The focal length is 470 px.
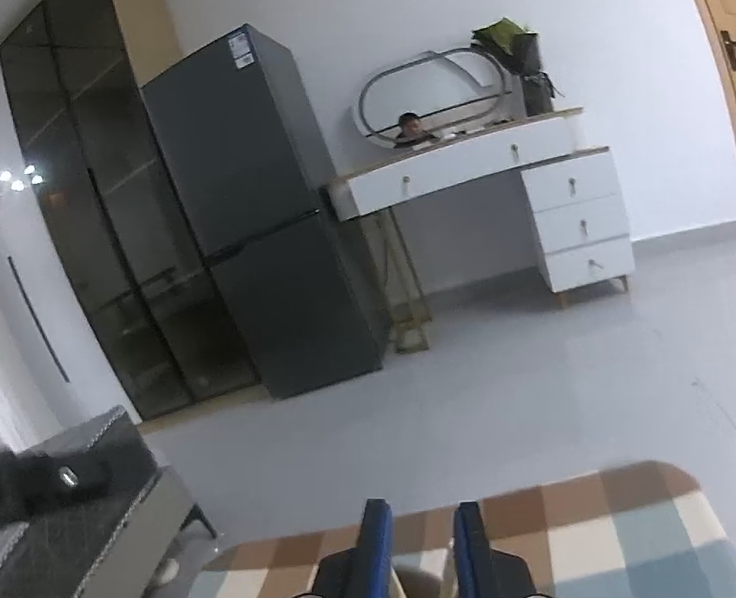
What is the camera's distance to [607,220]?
149.7 cm

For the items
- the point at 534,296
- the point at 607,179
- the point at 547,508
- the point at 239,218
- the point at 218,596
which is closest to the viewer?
the point at 547,508

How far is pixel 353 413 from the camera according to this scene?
1.516m

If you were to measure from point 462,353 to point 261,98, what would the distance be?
1150 mm

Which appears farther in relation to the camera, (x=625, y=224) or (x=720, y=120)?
(x=720, y=120)

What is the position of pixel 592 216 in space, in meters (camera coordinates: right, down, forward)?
(0.769, -0.318, 1.502)

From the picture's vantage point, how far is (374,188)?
1577 millimetres

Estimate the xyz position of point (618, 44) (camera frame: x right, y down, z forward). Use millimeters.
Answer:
(1035, -1197, 1657)

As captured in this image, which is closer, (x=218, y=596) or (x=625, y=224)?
(x=218, y=596)

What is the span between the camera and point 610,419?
0.987 meters

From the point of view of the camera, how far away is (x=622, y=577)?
0.285 metres

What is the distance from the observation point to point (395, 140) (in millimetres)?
1909

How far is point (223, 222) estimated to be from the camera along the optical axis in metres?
1.651

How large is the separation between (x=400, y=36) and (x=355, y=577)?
6.993ft

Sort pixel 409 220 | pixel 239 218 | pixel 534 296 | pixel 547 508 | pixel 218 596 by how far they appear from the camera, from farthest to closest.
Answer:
pixel 409 220 → pixel 534 296 → pixel 239 218 → pixel 218 596 → pixel 547 508

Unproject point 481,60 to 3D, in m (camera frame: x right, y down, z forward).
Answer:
(0.436, -1.028, 1.770)

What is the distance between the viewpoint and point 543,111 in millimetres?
1701

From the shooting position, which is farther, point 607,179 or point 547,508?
point 607,179

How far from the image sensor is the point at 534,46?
5.238 ft

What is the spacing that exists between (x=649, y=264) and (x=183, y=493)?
1.974 meters

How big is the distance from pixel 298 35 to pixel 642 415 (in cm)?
200.5

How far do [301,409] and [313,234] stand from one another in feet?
2.093

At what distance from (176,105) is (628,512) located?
1.783m
